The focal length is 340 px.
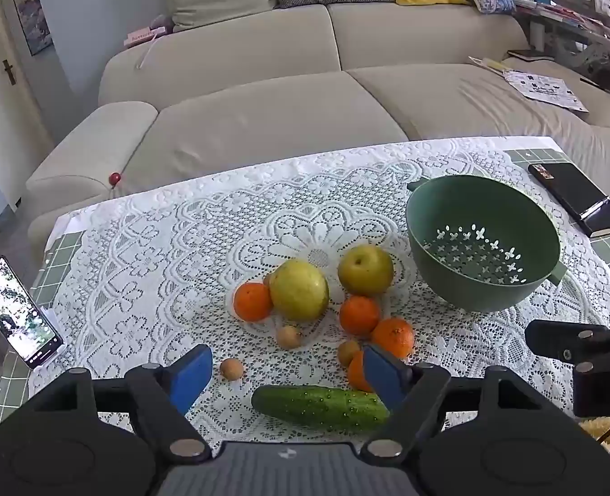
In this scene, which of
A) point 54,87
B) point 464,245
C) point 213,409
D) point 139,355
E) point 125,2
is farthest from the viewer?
point 54,87

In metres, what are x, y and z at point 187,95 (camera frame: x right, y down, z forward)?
(-0.447, -0.602, 1.159)

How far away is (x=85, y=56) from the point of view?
113.0 cm

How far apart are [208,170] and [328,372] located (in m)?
0.532

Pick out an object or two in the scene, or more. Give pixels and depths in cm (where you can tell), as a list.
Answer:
- phone (17, 314): 32.0 cm
- pen (594, 208)
- empty green colander (482, 248): 42.6 cm
- small red ball (115, 177): 76.7 cm
- cucumber (322, 409): 26.8 cm

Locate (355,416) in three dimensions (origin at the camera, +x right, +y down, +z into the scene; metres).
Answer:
(0.045, 0.144, 0.262)

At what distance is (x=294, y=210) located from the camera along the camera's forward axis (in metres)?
0.536

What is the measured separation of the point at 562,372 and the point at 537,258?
14.3 centimetres

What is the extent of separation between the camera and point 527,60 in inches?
42.05

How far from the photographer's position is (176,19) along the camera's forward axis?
3.522 ft

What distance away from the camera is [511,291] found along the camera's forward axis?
28.5 centimetres

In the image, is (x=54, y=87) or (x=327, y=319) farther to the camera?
(x=54, y=87)

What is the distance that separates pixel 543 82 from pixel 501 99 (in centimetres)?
35.8

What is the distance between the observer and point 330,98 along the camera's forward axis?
2.946ft

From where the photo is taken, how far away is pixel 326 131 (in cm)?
74.8

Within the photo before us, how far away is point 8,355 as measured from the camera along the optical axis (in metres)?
0.375

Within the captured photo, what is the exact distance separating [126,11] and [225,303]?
4.710ft

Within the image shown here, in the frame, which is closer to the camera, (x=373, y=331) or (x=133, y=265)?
(x=373, y=331)
